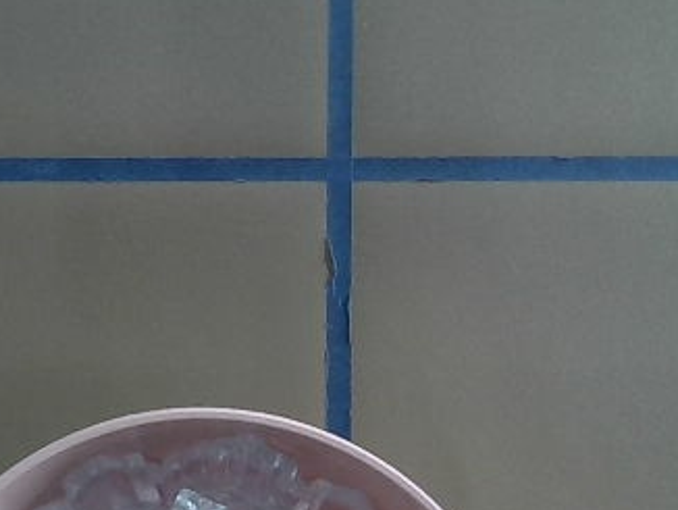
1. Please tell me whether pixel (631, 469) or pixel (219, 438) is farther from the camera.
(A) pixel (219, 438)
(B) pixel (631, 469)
B
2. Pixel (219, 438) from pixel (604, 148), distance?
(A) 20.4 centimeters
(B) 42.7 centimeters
A
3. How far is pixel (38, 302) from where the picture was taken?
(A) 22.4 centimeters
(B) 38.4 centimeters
B
